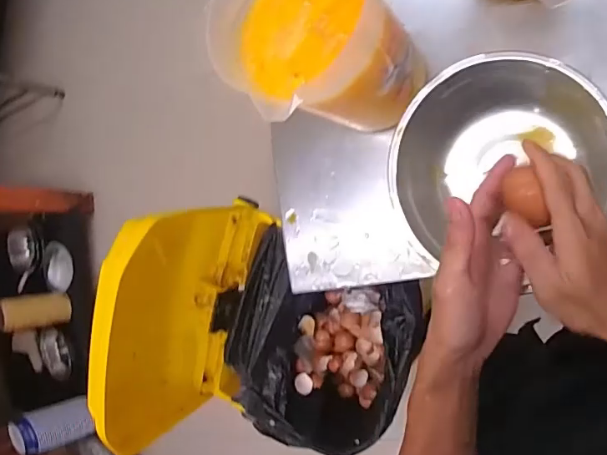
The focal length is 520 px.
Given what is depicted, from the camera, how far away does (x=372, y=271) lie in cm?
55.5

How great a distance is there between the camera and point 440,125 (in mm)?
470

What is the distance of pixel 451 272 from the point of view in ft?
1.007

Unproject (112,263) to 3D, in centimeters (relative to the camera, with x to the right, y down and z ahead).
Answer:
(-25.3, 4.8, 63.5)

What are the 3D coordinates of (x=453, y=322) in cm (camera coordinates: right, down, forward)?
(9.4, 6.2, 31.8)

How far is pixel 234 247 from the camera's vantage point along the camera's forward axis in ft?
3.184

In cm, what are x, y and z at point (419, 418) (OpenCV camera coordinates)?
(7.7, 14.3, 36.0)

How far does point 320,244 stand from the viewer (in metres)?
0.581

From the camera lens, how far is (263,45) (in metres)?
0.403

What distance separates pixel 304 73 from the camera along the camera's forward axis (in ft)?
1.275

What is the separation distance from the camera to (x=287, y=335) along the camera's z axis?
103.5 centimetres

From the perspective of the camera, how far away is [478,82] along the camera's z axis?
0.456 meters
